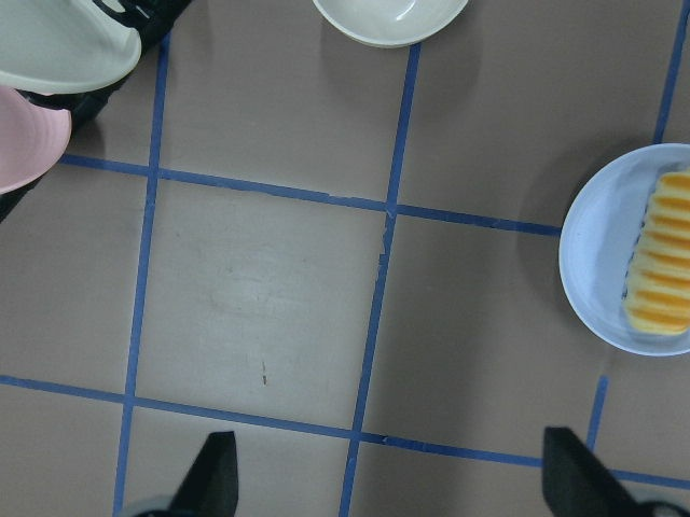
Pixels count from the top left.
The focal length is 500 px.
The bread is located 16.2 inches from the end effector's fingertips.
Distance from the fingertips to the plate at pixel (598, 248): 16.3 inches.
